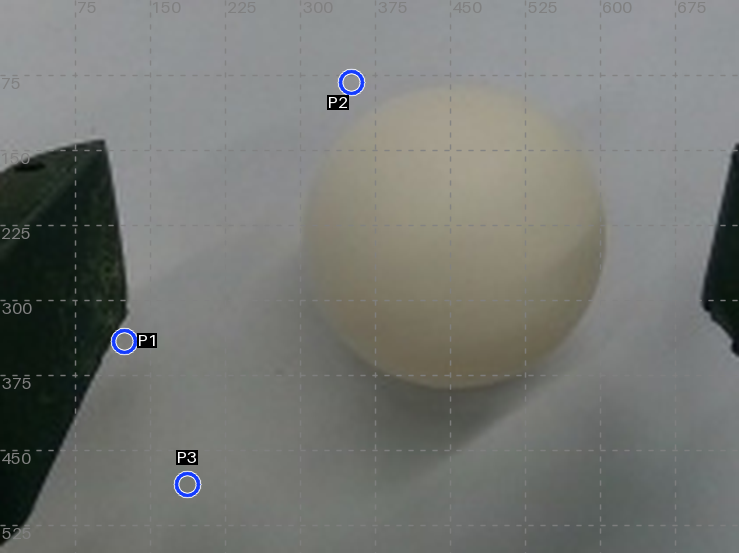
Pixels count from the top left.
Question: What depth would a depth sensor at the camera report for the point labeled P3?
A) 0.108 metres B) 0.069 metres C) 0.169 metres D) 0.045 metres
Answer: A

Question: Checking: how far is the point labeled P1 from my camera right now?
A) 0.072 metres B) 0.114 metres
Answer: B

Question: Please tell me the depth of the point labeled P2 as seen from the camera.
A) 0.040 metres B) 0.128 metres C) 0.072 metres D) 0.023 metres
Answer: B

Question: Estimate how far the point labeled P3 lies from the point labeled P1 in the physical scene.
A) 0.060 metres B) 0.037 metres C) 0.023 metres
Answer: C

